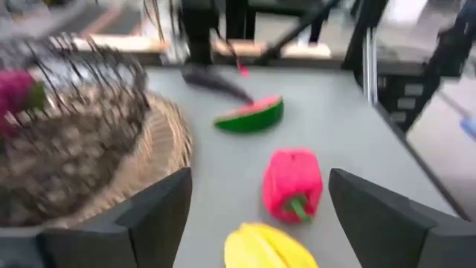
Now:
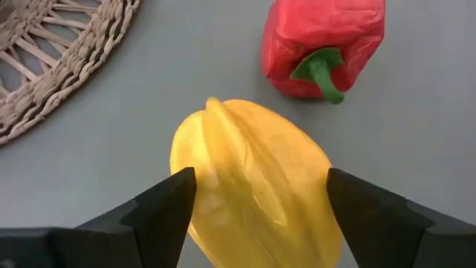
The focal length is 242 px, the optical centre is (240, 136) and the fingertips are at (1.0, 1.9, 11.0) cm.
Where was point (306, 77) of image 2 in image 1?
[290, 209]
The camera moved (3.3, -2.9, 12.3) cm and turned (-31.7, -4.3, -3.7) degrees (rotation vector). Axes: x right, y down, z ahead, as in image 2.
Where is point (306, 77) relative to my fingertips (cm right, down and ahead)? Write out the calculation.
Same point in image 1: (290, 209)
Lens distortion: small
With the camera's turn undone = (290, 209) rotated by (31.7, 4.3, 3.7) degrees = (308, 75)
Parallax in x = 308 - 306 = 2 px, too small to triangulate
Depth: about 13.7 cm
Right of the camera = (x - centre x) * depth / focal length = (306 - 240) * 13.7 / 242 = 3.7 cm
Down from the camera = (y - centre y) * depth / focal length = (77 - 136) * 13.7 / 242 = -3.3 cm
Offset = (right, down, depth) - fingertips = (3.7, -3.3, 13.7) - (1.0, 1.9, 11.0) = (2.7, -5.2, 2.7) cm
If I closed now, would that point be between the fingertips? no
